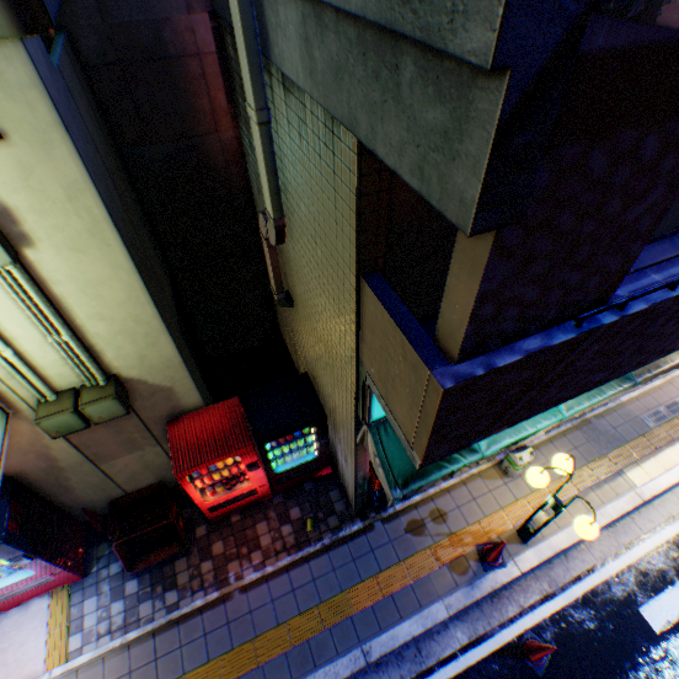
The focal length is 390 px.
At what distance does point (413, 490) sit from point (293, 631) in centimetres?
323

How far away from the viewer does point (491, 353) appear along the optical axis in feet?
8.38

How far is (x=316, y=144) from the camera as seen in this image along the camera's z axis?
116 inches

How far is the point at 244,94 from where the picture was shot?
16.0 ft

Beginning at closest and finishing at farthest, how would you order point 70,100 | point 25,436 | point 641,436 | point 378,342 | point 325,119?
1. point 325,119
2. point 378,342
3. point 70,100
4. point 25,436
5. point 641,436

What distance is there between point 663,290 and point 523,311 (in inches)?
56.6

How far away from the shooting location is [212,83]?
5.41 m

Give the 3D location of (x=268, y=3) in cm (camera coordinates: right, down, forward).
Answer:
(-53, -252, 284)

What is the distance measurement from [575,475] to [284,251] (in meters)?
6.73

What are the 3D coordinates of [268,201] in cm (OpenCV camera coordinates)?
(-75, -149, 417)

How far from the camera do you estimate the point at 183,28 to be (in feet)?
16.0

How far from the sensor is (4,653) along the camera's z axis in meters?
6.06

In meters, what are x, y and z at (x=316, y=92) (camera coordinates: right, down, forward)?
(-0.15, -1.63, 2.53)

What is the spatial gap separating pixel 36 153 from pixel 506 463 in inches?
312

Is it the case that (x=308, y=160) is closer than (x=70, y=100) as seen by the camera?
Yes

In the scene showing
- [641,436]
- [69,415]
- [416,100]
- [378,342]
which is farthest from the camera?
[641,436]

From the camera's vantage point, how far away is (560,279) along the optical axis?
2275mm

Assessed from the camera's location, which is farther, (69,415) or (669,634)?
(669,634)

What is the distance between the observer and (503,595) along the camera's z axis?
644cm

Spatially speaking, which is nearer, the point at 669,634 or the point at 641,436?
the point at 669,634

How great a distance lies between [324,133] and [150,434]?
537 cm

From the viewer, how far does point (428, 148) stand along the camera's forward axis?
5.22 feet

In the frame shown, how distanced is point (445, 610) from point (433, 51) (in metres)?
7.19
